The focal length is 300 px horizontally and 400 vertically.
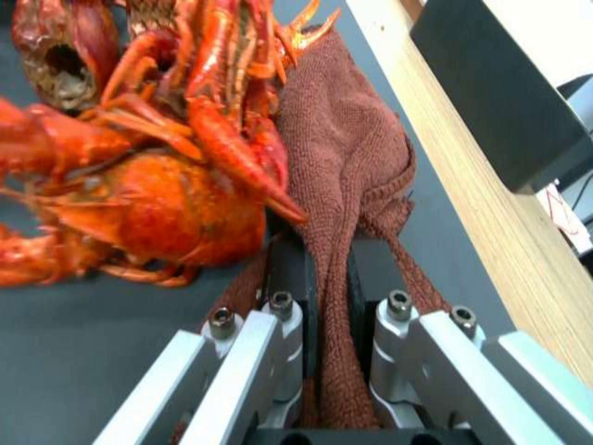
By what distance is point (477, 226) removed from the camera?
0.264 m

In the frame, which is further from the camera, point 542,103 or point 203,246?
point 542,103

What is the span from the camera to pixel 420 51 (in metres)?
0.428

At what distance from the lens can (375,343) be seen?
8.7 cm

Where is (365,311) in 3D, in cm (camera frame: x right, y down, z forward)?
(2.0, 1.9, 8.9)

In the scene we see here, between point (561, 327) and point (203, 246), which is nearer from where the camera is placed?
point (203, 246)

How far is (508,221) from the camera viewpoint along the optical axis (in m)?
0.315

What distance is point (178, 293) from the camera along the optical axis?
129 mm

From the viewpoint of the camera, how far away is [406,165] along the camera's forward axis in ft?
0.503

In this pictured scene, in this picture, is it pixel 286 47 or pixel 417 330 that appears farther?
pixel 286 47

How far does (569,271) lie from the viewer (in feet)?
1.164

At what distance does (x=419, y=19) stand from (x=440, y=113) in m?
0.143

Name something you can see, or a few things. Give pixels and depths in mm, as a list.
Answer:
- cloth (336, 185): 121 mm

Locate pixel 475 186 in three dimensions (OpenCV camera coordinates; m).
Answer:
(0.182, -0.030, 0.308)

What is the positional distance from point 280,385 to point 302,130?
7.7cm

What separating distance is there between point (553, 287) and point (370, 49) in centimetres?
25.6

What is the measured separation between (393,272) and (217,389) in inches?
2.50

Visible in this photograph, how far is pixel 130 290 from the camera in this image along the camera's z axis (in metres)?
0.121
